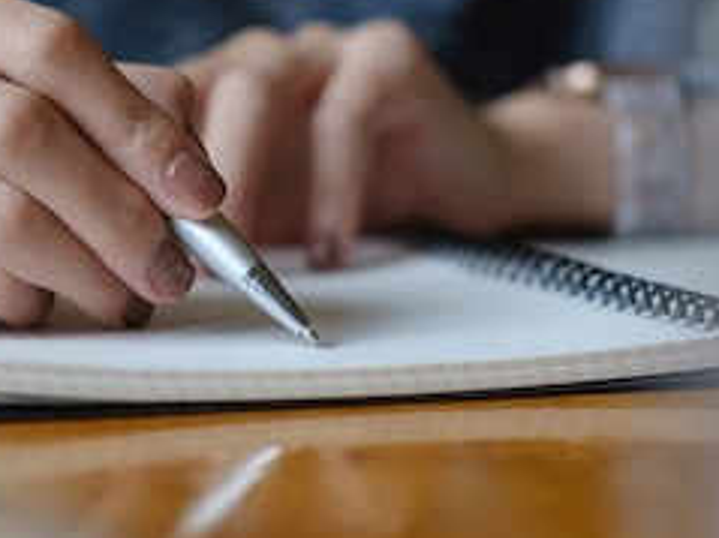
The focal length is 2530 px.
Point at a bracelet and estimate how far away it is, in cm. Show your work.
Pixel: (639, 139)
Endpoints: (609, 64), (675, 229)
Span in pixels = sqrt((675 - 609)^2 + (229 - 64)^2) = 178 px
Actual span: about 5.3 cm
Depth = focal length * actual span / span in pixels = 2530 * 5.3 / 178 = 75.3 cm
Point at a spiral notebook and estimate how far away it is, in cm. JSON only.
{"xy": [362, 329], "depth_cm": 49.2}
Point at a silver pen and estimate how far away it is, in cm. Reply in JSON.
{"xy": [188, 232], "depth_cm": 48.9}
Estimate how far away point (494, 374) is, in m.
0.451
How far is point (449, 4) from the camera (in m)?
0.968
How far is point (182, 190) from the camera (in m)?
0.477
